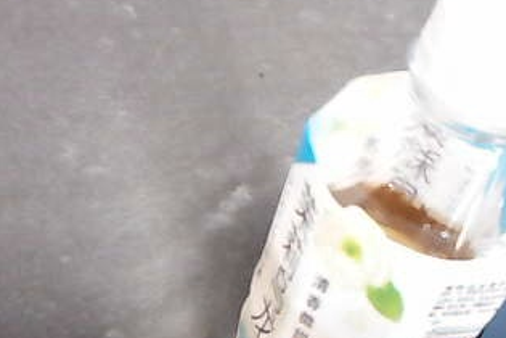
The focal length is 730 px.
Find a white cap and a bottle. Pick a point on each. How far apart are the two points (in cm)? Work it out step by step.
White cap: at (498, 49), depth ≈ 13.3 cm
Bottle: at (420, 201), depth ≈ 15.5 cm
Difference across the image ≈ 2.9 cm
Depth difference = 15.5 - 13.3 = 2.2 cm
Straight-line distance = √(difference across the image² + depth difference²) = √(2.9² + 2.2²) = 3.6 cm
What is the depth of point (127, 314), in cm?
31.3
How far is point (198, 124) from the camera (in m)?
0.396
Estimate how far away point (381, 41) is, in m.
0.493
